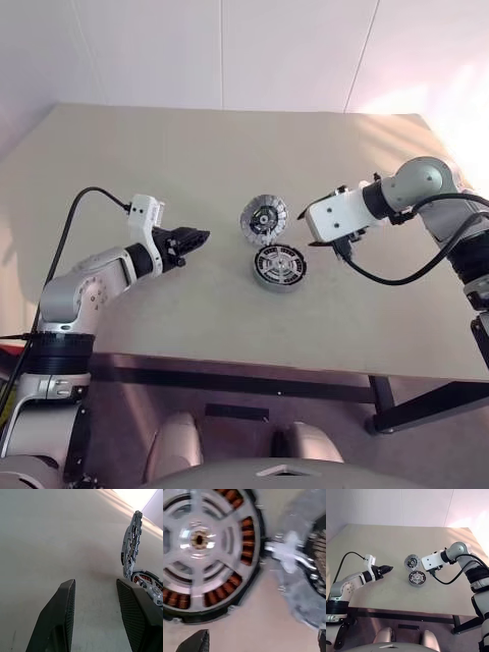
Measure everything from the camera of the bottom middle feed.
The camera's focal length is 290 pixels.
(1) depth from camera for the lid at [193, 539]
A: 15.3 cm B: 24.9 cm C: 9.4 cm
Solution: A: 15.3 cm
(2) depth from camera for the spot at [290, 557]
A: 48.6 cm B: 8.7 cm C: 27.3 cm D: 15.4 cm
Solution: D: 15.4 cm
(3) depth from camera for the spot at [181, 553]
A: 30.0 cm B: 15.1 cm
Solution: B: 15.1 cm
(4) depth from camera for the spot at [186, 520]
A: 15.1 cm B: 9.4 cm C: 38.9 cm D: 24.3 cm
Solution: A: 15.1 cm
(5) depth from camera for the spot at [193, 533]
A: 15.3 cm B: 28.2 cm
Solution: A: 15.3 cm
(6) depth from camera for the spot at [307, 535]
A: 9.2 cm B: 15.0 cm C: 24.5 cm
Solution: B: 15.0 cm
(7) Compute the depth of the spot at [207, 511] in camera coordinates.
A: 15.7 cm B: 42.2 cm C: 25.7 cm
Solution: A: 15.7 cm
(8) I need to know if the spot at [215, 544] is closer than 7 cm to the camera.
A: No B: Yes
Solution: A: No
